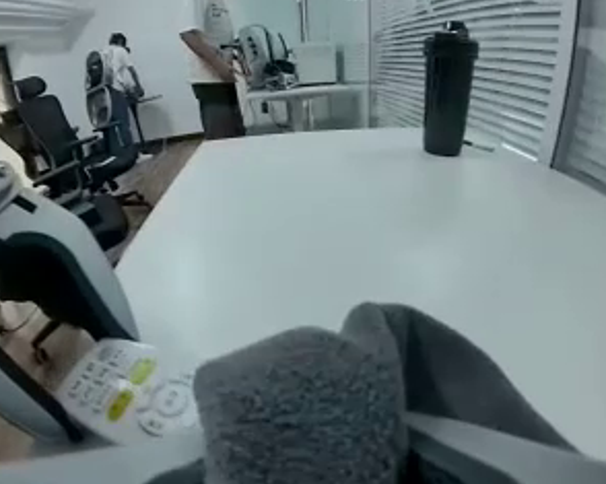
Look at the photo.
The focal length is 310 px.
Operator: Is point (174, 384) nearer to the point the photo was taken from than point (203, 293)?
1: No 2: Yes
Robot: 2
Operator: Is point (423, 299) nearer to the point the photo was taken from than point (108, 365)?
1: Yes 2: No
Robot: 2
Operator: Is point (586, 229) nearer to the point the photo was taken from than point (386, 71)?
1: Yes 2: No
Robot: 1
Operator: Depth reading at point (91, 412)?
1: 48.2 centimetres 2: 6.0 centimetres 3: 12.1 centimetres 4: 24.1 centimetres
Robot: 3
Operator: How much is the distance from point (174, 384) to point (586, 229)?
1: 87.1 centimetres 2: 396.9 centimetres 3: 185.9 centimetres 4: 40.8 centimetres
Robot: 4
